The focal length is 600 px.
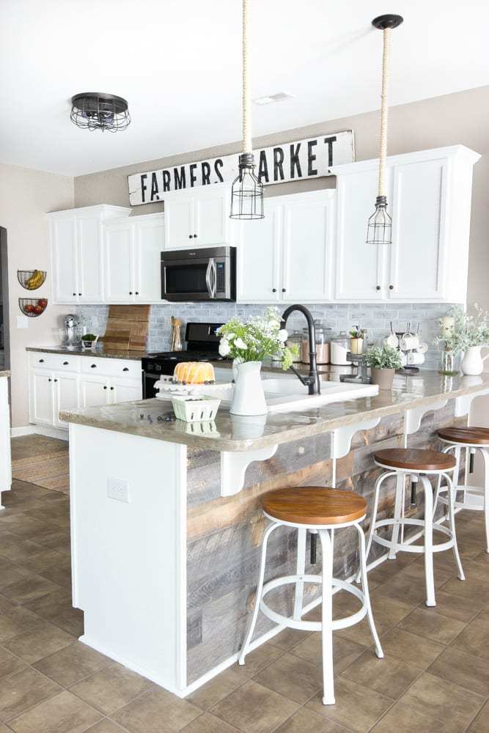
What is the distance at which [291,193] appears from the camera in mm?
4898

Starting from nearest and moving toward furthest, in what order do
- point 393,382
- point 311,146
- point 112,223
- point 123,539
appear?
point 123,539
point 393,382
point 311,146
point 112,223

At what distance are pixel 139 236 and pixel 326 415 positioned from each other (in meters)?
3.89

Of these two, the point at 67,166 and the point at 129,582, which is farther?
the point at 67,166

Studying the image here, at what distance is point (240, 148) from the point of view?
17.0 feet

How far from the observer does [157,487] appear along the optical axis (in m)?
2.09

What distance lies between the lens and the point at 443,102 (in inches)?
160

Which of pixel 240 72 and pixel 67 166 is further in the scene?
pixel 67 166

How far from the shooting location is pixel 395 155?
13.2ft

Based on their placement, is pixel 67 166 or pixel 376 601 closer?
pixel 376 601

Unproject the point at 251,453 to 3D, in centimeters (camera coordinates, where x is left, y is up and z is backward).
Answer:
(-3, -31, -213)

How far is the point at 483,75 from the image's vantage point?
3.72 m

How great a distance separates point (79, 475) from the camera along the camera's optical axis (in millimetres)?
2379

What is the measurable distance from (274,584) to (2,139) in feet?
15.3

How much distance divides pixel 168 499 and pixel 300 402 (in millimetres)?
743

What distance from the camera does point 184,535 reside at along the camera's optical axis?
6.68 ft

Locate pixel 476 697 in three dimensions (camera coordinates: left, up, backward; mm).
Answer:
(-820, -1168, -2105)

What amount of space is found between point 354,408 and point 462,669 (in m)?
1.07

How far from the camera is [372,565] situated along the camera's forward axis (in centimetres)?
319

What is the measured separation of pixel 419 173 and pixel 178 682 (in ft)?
10.6

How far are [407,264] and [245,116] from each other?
76.0 inches

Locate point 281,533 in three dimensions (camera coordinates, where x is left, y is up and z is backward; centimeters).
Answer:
(-15, -71, -251)

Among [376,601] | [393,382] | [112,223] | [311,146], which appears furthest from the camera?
[112,223]
